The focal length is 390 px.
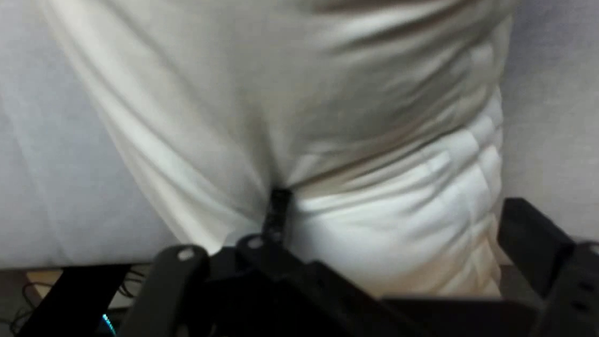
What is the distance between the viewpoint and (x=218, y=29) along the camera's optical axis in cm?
12.8

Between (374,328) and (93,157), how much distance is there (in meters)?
0.359

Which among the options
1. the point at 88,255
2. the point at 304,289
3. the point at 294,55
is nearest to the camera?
the point at 304,289

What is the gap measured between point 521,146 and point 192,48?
0.801 feet

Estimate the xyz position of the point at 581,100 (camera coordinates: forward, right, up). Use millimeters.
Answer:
(260, 192, 47)

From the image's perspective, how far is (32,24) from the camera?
0.309m

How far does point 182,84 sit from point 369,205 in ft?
0.279

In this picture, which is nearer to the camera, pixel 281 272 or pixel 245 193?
pixel 281 272

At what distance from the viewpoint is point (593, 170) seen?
0.289 meters

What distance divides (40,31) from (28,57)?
2.6cm

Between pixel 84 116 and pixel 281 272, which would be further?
pixel 84 116

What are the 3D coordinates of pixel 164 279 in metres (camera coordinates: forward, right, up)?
(0.099, -0.034, -0.028)

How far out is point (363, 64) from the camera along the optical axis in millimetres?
130

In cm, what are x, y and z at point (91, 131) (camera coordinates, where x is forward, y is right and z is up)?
(35.3, -18.3, 3.3)

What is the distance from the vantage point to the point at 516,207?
14.4cm

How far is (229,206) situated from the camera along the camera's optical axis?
0.164 meters

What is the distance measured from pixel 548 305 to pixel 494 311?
12 millimetres

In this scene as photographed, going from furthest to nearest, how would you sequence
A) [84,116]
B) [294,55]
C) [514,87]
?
[84,116] → [514,87] → [294,55]

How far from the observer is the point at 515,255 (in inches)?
5.65

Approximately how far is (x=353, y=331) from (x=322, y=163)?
0.281ft

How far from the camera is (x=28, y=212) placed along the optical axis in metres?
0.402

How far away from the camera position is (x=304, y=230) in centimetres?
16.5

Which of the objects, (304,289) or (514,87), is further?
(514,87)
